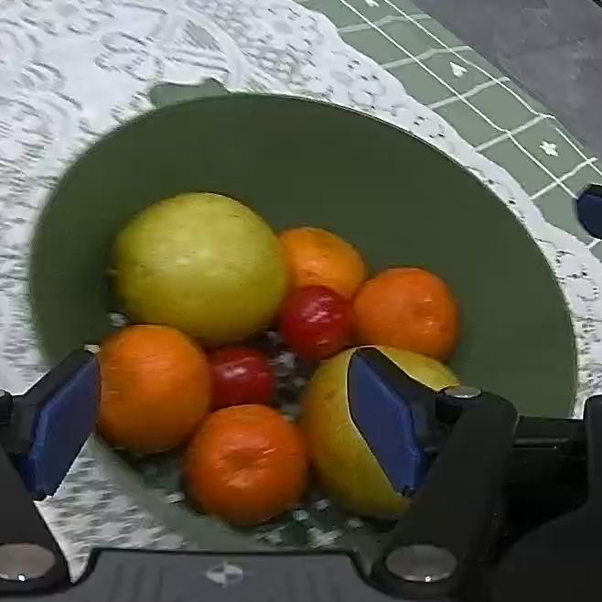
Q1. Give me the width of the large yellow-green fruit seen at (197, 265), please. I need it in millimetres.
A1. Maybe 69 mm.

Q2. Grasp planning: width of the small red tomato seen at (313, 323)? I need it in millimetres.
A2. About 29 mm.

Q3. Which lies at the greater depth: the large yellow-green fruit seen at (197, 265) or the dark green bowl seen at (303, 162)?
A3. Probably the dark green bowl.

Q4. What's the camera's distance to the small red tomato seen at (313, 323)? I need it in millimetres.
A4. 256 mm from the camera.

